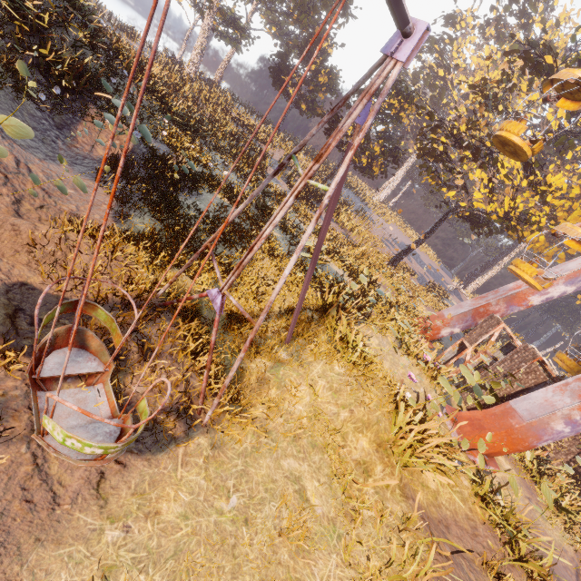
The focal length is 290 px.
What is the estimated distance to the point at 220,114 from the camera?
25109 millimetres

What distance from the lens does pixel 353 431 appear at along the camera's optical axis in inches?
276

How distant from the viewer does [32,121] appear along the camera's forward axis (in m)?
8.66

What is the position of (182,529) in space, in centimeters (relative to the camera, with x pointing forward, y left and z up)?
(372, 138, -307)

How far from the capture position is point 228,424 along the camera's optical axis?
5.27 metres

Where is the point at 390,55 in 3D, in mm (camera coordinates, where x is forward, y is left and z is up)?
(3473, -1199, 2805)

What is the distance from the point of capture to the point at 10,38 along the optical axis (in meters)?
8.73

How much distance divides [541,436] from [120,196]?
16645mm

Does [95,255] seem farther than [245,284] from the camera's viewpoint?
No

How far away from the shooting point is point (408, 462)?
6695mm

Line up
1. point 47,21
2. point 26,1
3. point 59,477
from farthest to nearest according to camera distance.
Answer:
point 47,21, point 26,1, point 59,477

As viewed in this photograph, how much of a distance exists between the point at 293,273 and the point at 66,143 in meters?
8.86

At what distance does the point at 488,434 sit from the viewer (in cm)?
747

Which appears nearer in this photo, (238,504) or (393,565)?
(238,504)

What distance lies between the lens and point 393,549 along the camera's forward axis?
15.0 ft

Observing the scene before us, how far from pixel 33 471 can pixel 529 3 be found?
217 ft

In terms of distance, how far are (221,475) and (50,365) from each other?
2.97 meters

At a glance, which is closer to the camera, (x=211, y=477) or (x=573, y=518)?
(x=211, y=477)

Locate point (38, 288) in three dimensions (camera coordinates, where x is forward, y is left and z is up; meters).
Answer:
(5.28, 4.58, 0.04)

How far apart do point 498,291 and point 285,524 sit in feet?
59.2

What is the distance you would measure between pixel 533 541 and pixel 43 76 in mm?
19325

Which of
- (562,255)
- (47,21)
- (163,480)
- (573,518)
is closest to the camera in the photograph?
(163,480)

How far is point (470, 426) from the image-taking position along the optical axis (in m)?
11.1
